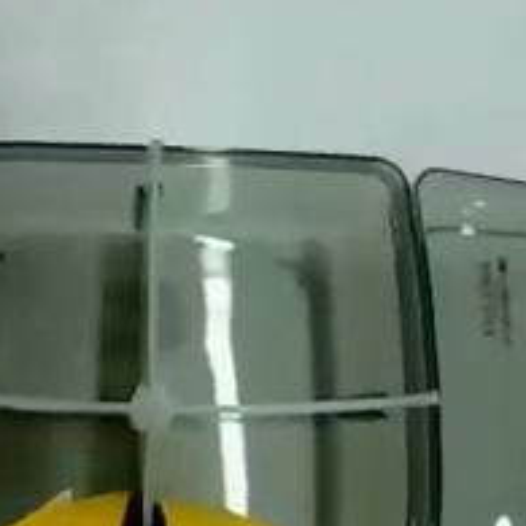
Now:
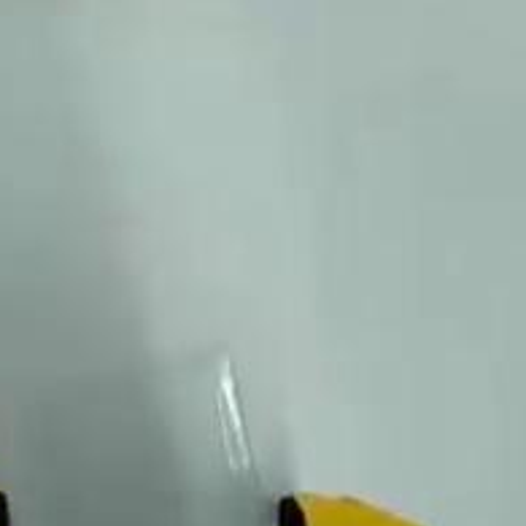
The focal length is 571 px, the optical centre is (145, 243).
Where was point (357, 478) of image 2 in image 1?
out of view
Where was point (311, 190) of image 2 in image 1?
out of view
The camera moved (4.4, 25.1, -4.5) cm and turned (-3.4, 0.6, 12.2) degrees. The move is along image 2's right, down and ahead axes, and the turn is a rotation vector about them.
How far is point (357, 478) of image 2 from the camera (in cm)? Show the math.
Match in image 1: out of view, so can't triangulate
Depth ~ 12.0 cm
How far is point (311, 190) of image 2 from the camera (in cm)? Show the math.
Match in image 1: out of view, so can't triangulate
Depth ~ 13.8 cm
